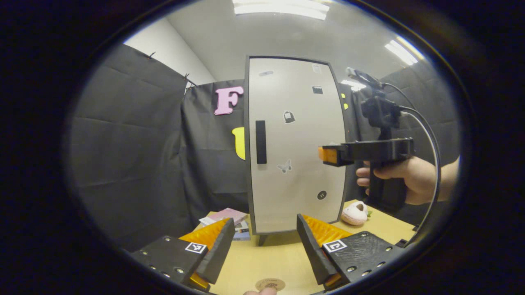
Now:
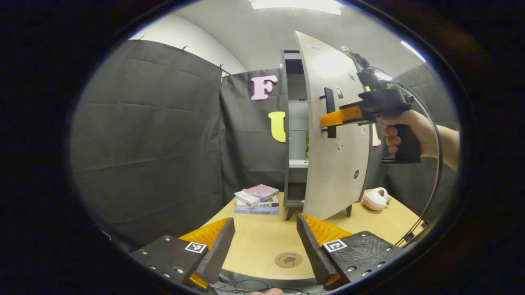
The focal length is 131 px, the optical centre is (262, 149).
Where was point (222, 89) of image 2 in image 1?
[185, 103]
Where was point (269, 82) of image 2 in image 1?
[234, 94]
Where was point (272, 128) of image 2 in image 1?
[236, 145]
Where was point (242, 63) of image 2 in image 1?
[211, 73]
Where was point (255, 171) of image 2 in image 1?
[221, 193]
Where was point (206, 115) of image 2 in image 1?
[165, 132]
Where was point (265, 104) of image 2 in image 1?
[229, 119]
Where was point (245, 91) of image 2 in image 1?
[209, 105]
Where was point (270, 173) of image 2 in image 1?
[237, 194]
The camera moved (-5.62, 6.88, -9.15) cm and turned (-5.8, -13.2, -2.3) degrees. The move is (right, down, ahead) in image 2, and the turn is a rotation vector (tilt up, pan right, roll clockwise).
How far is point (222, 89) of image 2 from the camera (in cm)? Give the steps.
In image 1: (185, 103)
Lens distortion: too large to triangulate
Depth by eye ≈ 122.9 cm
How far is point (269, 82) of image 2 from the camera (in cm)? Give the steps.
In image 1: (234, 94)
Lens distortion: too large to triangulate
Depth by eye ≈ 120.4 cm
